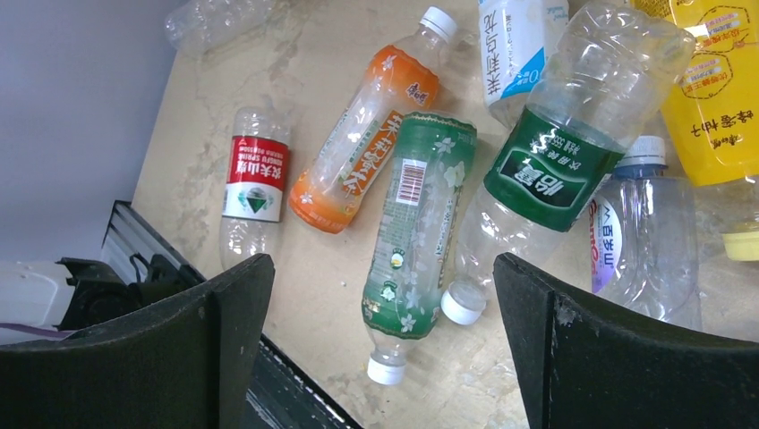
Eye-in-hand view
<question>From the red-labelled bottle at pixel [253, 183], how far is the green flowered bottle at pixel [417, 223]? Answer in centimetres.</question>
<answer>Approximately 21.3 cm.</answer>
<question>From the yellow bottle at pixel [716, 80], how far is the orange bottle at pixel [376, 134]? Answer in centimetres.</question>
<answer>Approximately 22.5 cm.</answer>
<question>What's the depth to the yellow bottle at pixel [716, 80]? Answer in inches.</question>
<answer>Approximately 7.9 in.</answer>
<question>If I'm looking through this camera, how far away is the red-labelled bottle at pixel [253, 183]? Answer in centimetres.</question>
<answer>Approximately 41.7 cm.</answer>
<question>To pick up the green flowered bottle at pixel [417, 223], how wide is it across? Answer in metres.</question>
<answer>Approximately 0.055 m.</answer>
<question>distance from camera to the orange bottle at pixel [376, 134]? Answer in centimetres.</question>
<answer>Approximately 33.3 cm.</answer>
